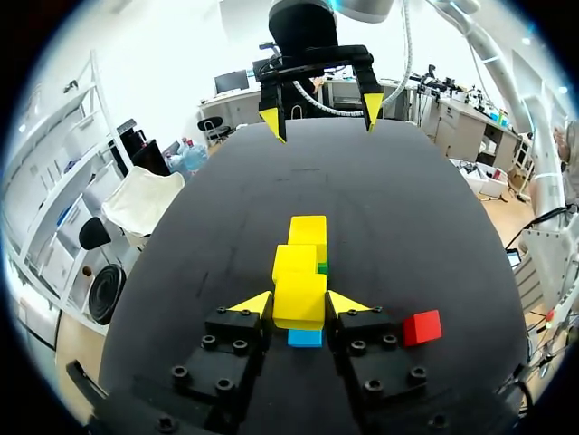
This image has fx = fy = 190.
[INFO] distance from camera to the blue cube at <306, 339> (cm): 14.7
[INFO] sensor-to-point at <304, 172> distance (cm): 37.6
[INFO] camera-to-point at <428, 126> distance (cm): 175.1
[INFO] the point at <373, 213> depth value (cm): 28.1
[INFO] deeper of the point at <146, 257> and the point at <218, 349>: point at <146, 257>
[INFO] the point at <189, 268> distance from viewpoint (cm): 24.7
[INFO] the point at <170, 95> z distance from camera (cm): 162.2
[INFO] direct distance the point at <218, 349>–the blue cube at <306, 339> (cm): 11.2
